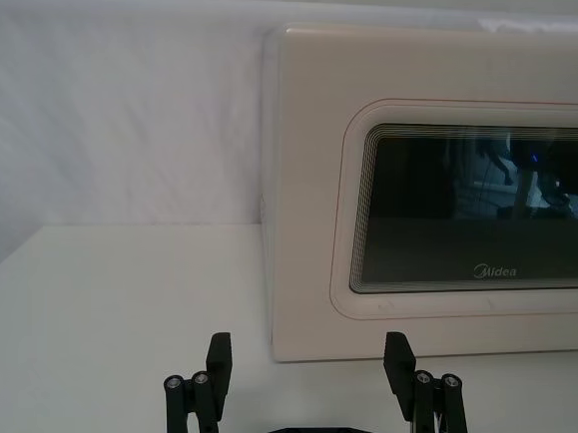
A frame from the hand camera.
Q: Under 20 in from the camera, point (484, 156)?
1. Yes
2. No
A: 1
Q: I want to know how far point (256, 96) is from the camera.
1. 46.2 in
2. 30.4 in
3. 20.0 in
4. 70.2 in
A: 3
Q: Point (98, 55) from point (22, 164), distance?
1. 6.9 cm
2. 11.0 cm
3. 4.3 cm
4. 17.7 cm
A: 4
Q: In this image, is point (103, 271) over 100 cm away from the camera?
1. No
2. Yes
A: 1
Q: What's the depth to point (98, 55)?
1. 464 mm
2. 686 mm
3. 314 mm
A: 1
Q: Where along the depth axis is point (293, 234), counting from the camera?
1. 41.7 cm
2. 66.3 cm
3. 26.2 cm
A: 3
